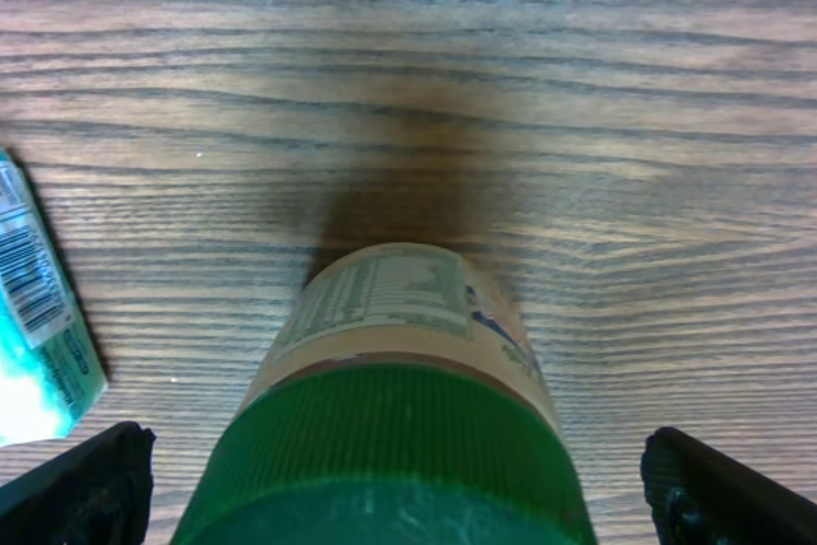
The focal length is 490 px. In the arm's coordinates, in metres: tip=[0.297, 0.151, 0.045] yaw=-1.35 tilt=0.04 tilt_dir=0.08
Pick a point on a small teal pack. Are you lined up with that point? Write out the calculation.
Small teal pack: pixel (15, 370)
Spot straight below the gripper: (409, 322)
Error right in the picture ≈ -0.100 m
Error up in the picture ≈ -0.002 m
Picture right, in the arm's axes = (cos(yaw), sin(yaw)) = (cos(-1.35), sin(-1.35)) = (0.219, -0.976)
Picture up, in the arm's axes = (-sin(yaw), cos(yaw)) = (0.976, 0.219)
Move = error right × picture right + error up × picture up = -0.100 × (0.219, -0.976) + (-0.002) × (0.976, 0.219) = (-0.024, 0.097) m
New position = tip + move = (0.297, 0.151) + (-0.024, 0.097) = (0.273, 0.248) m
Distance to move = √((-0.024)² + 0.097²) = 0.100 m
Lined up (within 0.02 m)? 0.100 ≥ 0.02, so no
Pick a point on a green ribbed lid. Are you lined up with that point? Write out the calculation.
Green ribbed lid: pixel (386, 453)
Spot straight below the gripper: (409, 322)
Error right in the picture ≈ -0.003 m
Error up in the picture ≈ 0.024 m, ignoring height (the point only appears below the landing spot because of the viewpoint)
Picture right, in the arm's axes = (cos(yaw), sin(yaw)) = (cos(-1.35), sin(-1.35)) = (0.219, -0.976)
Picture up, in the arm's axes = (-sin(yaw), cos(yaw)) = (0.976, 0.219)
Move = error right × picture right + error up × picture up = -0.003 × (0.219, -0.976) + 0.024 × (0.976, 0.219) = (0.023, 0.008) m
New position = tip + move = (0.297, 0.151) + (0.023, 0.008) = (0.320, 0.159) m
Distance to move = √(0.023² + 0.008²) = 0.024 m
Lined up (within 0.02 m)? 0.024 ≥ 0.02, so no
